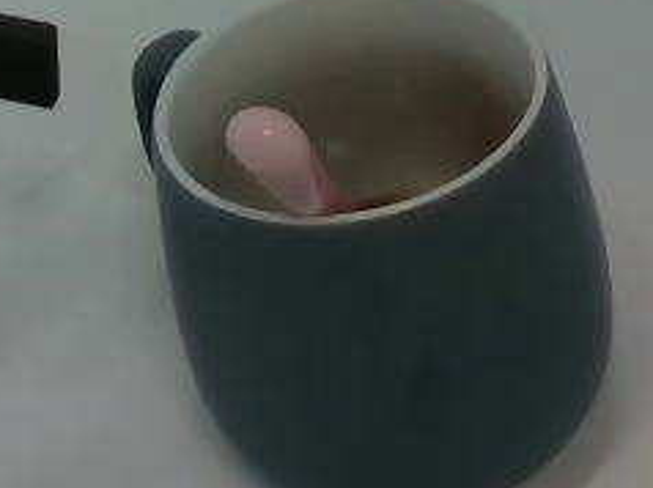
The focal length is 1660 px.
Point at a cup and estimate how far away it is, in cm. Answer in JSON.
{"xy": [382, 283], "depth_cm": 30.3}
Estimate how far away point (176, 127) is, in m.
0.34
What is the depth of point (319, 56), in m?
0.36
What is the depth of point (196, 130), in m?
0.34
